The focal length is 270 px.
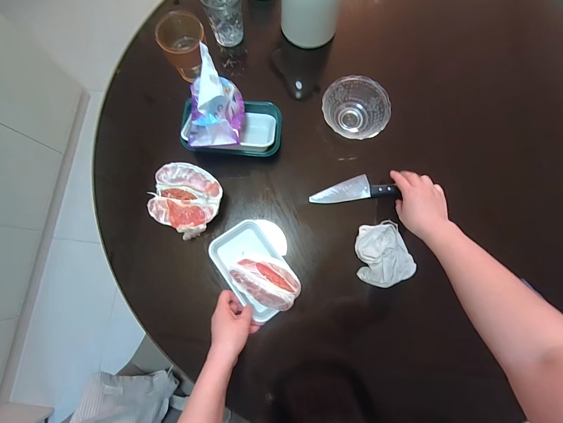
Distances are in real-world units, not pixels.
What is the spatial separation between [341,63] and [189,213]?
1.919 ft

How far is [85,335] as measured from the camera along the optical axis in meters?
1.381

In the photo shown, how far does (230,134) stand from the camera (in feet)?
1.557

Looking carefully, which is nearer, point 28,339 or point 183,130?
point 183,130

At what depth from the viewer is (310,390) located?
1.707 feet

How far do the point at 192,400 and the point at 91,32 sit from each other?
220.8cm

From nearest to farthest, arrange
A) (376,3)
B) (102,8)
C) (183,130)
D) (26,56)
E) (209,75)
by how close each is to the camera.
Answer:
(209,75) → (183,130) → (376,3) → (26,56) → (102,8)

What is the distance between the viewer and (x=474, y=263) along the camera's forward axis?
350mm

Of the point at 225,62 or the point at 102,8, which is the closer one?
the point at 225,62

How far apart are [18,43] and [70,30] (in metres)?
0.663

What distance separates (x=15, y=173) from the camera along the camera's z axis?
1200 millimetres

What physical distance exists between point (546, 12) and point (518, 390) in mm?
836

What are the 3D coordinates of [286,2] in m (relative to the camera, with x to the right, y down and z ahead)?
(0.010, -0.440, 0.561)

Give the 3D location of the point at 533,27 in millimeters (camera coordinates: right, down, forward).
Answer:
(603, -439, 637)

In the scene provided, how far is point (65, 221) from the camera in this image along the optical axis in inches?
52.64

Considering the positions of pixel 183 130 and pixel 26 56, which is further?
pixel 26 56

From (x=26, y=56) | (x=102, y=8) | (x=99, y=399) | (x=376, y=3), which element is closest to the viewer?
(x=99, y=399)

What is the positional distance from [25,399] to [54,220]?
2.592 ft

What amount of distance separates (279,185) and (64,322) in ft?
4.730

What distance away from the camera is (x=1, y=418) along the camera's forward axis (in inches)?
42.09

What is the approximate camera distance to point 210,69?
1.364 ft

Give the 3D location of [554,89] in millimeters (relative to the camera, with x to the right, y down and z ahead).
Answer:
(646, -288, 631)

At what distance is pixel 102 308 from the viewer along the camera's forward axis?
1448 millimetres
